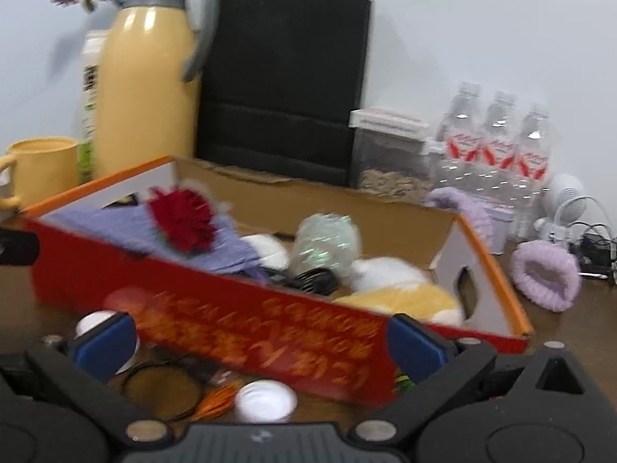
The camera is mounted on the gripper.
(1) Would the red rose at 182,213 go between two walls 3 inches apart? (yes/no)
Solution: Yes.
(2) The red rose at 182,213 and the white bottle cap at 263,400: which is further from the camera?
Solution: The red rose.
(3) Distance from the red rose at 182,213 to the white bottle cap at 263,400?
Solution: 0.14 meters.
